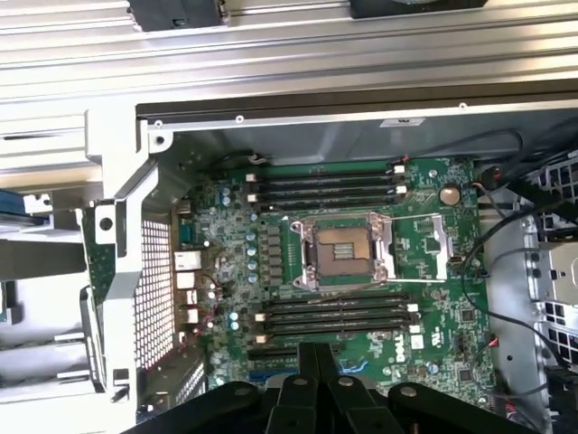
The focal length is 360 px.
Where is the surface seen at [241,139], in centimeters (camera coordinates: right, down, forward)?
(-3.8, -6.7, 29.2)

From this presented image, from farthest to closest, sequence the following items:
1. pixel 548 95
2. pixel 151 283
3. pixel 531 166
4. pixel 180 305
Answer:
pixel 531 166 → pixel 180 305 → pixel 151 283 → pixel 548 95

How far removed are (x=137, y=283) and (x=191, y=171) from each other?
12.1 centimetres

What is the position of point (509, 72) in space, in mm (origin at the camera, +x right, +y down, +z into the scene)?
(241, -162, 383)

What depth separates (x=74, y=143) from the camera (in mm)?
386

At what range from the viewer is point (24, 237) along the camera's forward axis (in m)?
0.37

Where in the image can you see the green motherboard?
[433, 272]

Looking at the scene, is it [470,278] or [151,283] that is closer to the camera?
[151,283]

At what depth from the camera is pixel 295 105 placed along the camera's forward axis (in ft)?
0.73

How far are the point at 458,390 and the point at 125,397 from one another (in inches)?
12.22

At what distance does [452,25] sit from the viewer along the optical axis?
389mm

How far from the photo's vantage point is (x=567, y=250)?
10.90 inches

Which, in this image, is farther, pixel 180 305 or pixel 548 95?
pixel 180 305

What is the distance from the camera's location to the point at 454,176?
370mm

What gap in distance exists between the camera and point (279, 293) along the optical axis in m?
0.36

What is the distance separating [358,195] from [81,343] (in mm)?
312

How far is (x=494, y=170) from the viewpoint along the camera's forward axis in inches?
13.27

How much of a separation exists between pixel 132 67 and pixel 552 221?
18.45 inches
